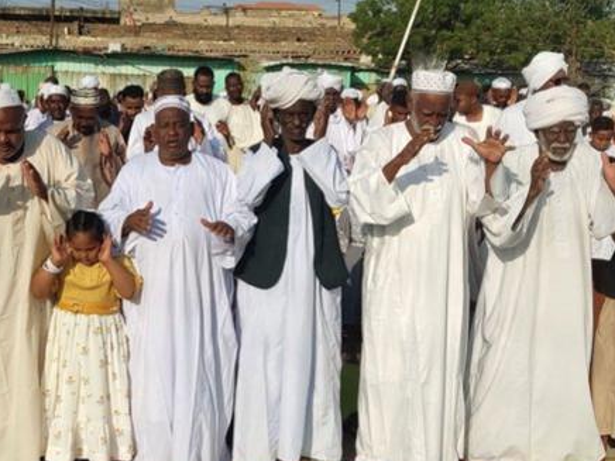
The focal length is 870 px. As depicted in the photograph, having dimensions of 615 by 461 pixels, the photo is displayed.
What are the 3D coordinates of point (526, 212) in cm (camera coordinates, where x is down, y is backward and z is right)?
(-10, -472, 110)

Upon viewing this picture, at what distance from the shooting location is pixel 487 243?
5.10 m

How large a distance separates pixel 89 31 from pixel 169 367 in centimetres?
3071

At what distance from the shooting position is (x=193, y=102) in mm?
9996

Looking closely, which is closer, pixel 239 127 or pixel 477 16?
pixel 239 127

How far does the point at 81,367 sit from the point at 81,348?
0.32 ft

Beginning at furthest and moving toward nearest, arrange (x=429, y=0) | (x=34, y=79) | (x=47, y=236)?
(x=429, y=0)
(x=34, y=79)
(x=47, y=236)

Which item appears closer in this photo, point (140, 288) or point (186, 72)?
point (140, 288)

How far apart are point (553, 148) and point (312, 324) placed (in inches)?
59.0

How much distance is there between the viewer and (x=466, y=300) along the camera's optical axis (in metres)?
4.78

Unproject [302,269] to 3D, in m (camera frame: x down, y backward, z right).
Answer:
(0.20, -4.54, -0.04)

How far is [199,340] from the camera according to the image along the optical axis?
438 centimetres

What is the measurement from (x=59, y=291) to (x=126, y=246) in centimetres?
41

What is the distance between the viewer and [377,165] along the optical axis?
4624 mm

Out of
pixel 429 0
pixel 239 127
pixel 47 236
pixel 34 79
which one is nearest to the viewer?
pixel 47 236

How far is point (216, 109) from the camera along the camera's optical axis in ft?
33.3

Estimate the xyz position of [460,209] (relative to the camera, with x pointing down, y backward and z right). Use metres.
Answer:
(-0.11, -4.71, 0.77)

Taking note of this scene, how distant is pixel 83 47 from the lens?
27.8m

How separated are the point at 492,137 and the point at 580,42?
24.5m

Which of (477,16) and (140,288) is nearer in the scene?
(140,288)

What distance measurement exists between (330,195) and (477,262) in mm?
1424

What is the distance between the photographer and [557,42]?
27.5 meters

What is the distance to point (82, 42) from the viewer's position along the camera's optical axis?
28.5 m
